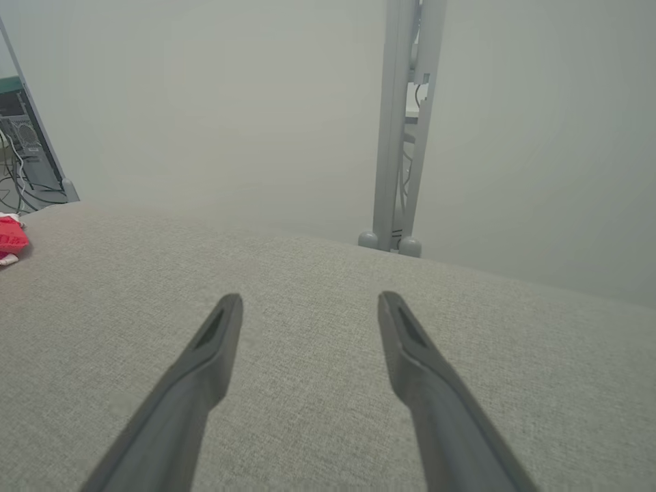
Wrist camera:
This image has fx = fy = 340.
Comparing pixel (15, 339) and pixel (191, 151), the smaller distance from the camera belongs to pixel (15, 339).
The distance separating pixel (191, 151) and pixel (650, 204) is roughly 0.782 metres.
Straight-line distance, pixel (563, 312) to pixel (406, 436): 0.178 metres.
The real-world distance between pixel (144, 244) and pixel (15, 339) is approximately 0.150 metres.
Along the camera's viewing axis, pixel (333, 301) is 0.263 metres out.
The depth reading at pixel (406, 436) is 0.165 metres.
